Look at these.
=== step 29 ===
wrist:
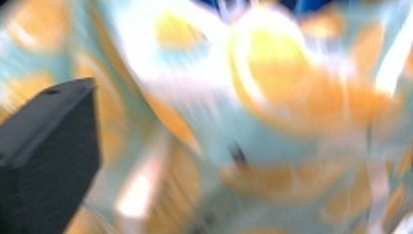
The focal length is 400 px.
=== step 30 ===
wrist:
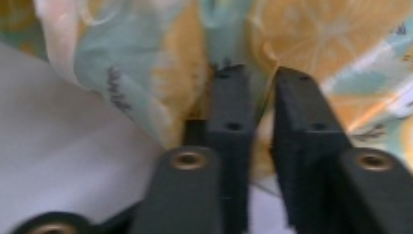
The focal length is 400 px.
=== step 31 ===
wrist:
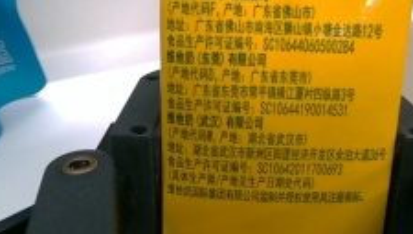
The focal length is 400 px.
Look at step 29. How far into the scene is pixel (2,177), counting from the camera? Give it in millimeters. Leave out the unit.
67
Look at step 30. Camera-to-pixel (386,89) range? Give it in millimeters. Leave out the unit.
119
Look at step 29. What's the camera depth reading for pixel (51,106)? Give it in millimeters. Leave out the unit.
86
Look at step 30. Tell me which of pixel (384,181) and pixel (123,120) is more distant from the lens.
pixel (123,120)
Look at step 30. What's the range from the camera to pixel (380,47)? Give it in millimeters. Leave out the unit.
118
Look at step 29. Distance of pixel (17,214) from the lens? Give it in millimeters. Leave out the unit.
70
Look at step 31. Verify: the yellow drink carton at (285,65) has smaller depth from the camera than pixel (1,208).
Yes.
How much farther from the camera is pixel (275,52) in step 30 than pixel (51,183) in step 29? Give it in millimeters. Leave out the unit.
27
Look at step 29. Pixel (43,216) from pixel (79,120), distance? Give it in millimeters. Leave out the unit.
23
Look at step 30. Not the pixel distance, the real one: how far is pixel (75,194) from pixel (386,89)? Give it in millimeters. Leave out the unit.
96
